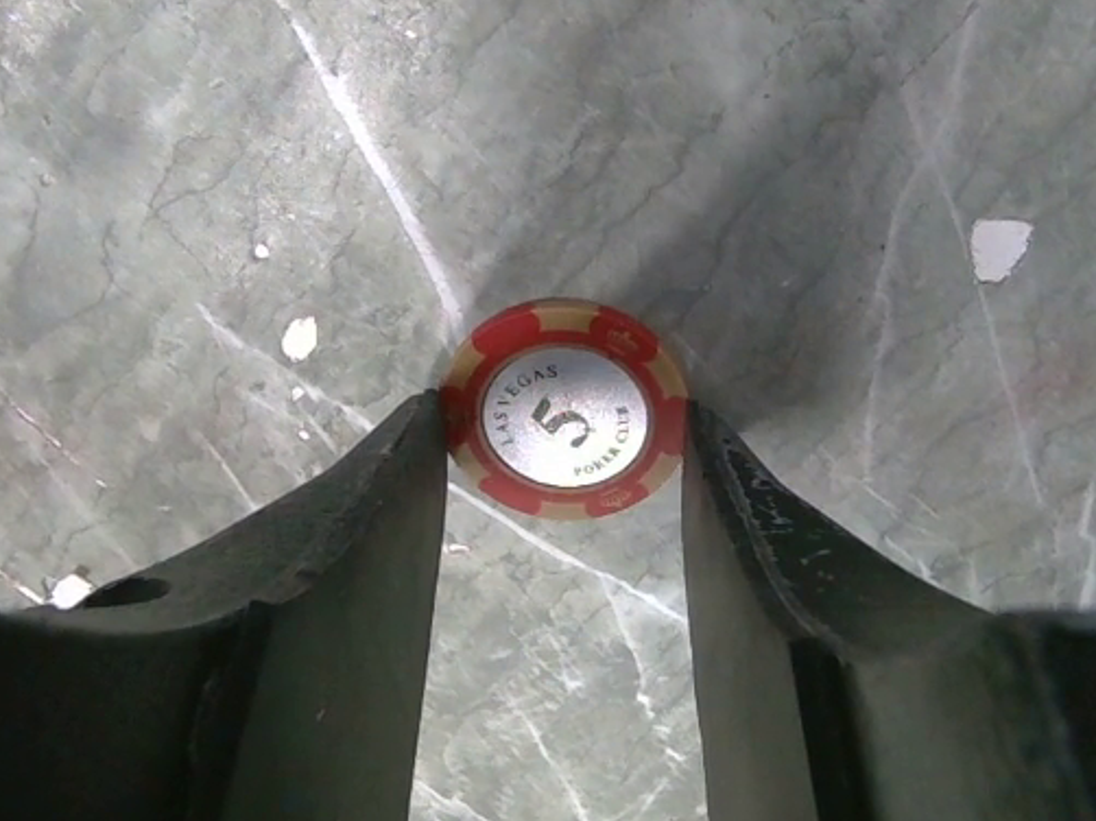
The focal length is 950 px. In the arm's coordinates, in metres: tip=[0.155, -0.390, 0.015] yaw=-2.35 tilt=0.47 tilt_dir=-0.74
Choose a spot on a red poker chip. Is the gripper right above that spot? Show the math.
Red poker chip: at (566, 422)
Spot straight below the gripper: (570, 422)
Offset right in the image ≈ 0.000 m
Offset up in the image ≈ 0.001 m
Image right, in the arm's axes = (cos(yaw), sin(yaw)) = (cos(-2.35), sin(-2.35)) = (-0.703, -0.711)
Image up, in the arm's axes = (-sin(yaw), cos(yaw)) = (0.711, -0.703)
Move = offset right × image right + offset up × image up = 0.000 × (-0.703, -0.711) + 0.001 × (0.711, -0.703) = (0.001, -0.001) m
Goal = tip + move = (0.155, -0.390) + (0.001, -0.001) = (0.156, -0.391) m
Distance to move = √(0.001² + (-0.001)²) = 0.001 m
Lined up (within 0.02 m)? 0.001 < 0.02, so yes
